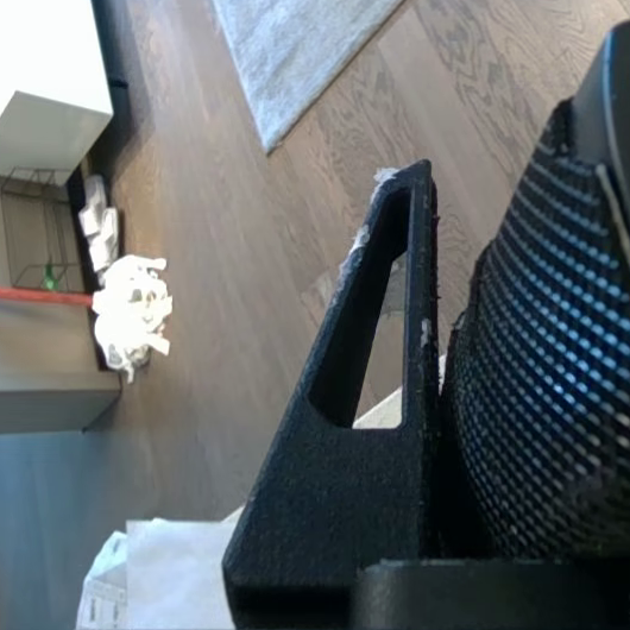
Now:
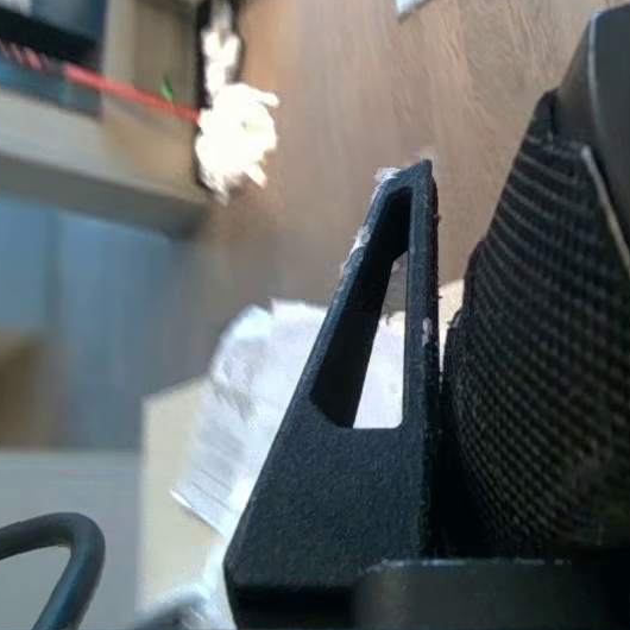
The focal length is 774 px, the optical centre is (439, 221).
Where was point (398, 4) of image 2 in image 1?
[263, 140]
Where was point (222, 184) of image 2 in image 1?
[128, 363]
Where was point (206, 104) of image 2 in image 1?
[96, 284]
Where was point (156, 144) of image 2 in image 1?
[48, 339]
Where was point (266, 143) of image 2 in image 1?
[163, 309]
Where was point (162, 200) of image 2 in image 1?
[67, 395]
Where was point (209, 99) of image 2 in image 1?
[98, 279]
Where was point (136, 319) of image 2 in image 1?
[67, 530]
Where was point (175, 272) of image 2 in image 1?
[98, 466]
